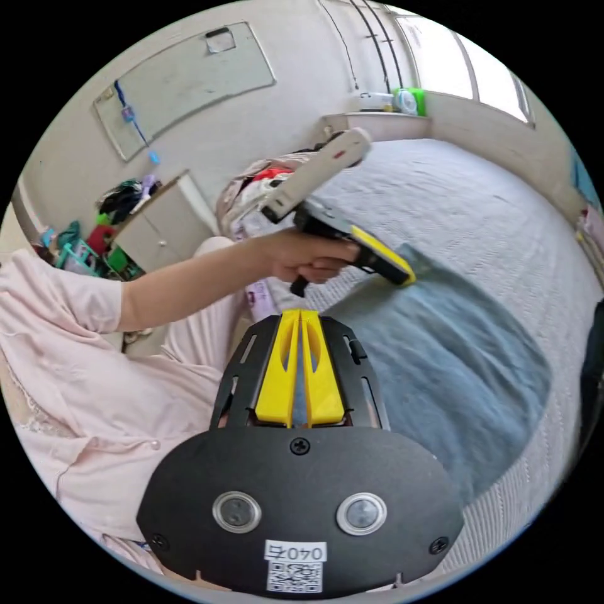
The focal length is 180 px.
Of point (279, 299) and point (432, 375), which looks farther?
point (279, 299)

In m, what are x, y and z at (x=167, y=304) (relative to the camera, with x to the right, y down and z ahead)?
(-0.185, -0.005, 0.200)

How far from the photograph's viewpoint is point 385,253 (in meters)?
0.183

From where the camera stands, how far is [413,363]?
0.467ft

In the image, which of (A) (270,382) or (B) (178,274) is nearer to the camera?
(A) (270,382)

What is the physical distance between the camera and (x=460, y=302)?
156 mm

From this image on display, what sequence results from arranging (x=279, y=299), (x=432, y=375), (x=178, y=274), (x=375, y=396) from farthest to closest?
1. (x=279, y=299)
2. (x=178, y=274)
3. (x=432, y=375)
4. (x=375, y=396)

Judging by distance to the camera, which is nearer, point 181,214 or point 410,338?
point 410,338

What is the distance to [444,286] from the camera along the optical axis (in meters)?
0.175

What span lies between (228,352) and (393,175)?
76.4 centimetres

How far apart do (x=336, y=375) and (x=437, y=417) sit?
0.127m

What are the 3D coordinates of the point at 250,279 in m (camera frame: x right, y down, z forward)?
(-0.067, -0.036, 0.214)

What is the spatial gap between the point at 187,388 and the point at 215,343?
0.382ft

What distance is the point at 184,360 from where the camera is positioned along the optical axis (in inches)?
12.51

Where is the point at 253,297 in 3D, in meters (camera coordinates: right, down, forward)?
(-0.096, -0.021, 0.334)

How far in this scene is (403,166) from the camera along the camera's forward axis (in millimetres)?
520

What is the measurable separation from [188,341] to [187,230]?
2.652 feet

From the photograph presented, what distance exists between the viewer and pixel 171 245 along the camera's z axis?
821mm

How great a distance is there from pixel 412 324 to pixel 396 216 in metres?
0.300

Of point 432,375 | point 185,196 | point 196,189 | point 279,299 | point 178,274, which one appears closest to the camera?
point 432,375

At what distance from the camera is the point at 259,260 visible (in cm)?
19.8

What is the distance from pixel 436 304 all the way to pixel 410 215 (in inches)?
11.17

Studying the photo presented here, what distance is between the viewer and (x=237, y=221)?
0.515 m
